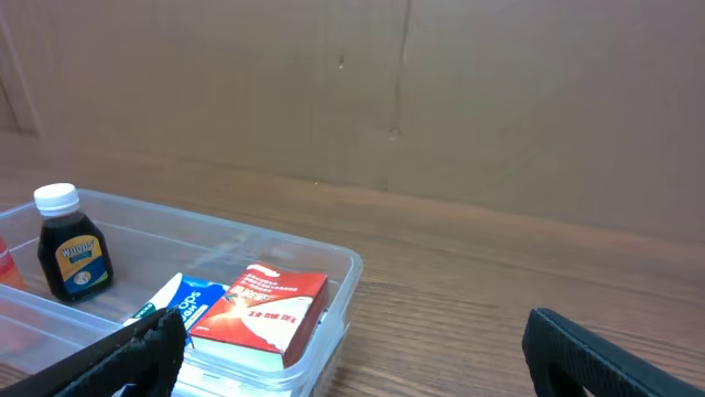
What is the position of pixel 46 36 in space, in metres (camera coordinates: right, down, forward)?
(-0.618, -0.327, 0.724)

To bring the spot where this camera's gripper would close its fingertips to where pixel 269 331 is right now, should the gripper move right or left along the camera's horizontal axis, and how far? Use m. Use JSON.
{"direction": "left", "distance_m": 0.055}

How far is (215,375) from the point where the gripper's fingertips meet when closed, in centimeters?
16.8

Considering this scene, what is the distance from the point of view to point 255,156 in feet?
2.307

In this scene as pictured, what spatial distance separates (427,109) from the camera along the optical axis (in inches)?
22.93

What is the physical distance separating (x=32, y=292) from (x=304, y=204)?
35.2 cm

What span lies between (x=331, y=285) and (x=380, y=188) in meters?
0.365

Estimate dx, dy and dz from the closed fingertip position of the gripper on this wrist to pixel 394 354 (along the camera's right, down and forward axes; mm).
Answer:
(41, 108, 229)

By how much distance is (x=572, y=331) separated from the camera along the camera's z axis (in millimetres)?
76

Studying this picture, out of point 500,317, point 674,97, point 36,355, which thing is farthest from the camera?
point 674,97

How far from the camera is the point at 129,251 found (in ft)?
1.257

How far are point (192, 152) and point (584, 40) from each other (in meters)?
0.710

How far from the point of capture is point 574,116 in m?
0.528

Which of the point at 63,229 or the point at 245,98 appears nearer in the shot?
the point at 63,229

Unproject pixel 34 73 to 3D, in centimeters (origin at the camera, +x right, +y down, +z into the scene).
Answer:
(-68.5, -26.9, 77.0)

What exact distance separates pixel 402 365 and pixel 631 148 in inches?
18.88

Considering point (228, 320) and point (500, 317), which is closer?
point (228, 320)

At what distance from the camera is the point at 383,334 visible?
0.345 m

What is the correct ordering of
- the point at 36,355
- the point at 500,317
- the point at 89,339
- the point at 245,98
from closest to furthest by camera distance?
the point at 89,339
the point at 36,355
the point at 500,317
the point at 245,98

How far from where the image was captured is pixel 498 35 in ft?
1.687

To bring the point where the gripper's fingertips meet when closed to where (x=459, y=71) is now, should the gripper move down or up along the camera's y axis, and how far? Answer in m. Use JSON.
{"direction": "up", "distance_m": 0.228}

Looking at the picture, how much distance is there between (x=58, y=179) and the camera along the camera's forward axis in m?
0.633

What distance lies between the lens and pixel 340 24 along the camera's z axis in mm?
567

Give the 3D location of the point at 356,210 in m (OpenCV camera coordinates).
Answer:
(0.011, 0.021, 0.583)

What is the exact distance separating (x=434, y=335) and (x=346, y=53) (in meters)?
0.447

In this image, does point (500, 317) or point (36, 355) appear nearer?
point (36, 355)

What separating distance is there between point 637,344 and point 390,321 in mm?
243
